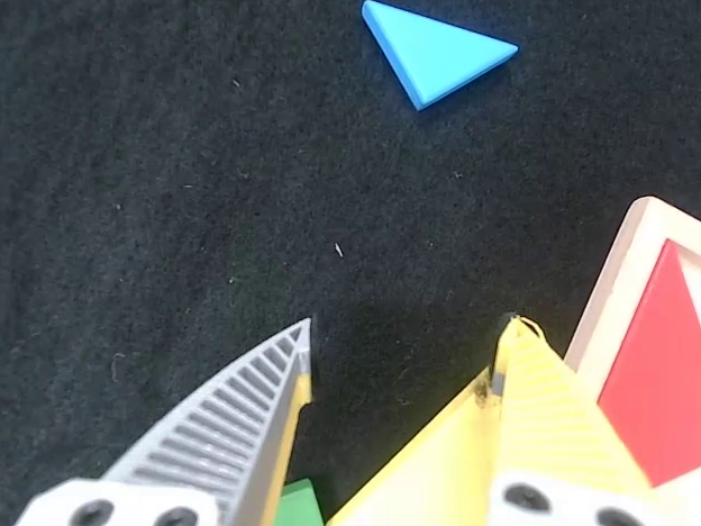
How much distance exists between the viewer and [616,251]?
6.23 inches

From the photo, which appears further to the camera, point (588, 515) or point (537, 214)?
point (537, 214)

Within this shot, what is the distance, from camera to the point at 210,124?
14.5cm

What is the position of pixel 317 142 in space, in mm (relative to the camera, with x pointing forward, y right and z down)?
(149, -10, -35)

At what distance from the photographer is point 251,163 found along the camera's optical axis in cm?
14.6

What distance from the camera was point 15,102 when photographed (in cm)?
13.8

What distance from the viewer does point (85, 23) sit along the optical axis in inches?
5.56

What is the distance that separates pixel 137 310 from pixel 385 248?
0.236 feet

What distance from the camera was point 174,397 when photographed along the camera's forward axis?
14.2 cm

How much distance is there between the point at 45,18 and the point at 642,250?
0.182m

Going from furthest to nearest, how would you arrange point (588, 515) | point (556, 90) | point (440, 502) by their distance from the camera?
point (556, 90)
point (440, 502)
point (588, 515)

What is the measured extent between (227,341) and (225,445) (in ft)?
0.193

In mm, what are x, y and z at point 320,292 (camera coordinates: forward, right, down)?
(148, -9, 9)

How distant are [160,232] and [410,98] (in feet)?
0.271

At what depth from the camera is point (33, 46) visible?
0.139 metres

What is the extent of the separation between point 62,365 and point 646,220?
17.0 cm

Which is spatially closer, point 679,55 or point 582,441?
point 582,441

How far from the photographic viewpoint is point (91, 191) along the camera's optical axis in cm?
14.0

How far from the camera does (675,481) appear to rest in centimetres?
15.2

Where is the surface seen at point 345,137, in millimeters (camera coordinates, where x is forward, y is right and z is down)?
(150, -1, -37)

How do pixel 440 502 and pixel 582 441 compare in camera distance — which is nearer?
pixel 582 441

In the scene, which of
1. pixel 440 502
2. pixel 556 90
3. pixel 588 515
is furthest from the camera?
pixel 556 90
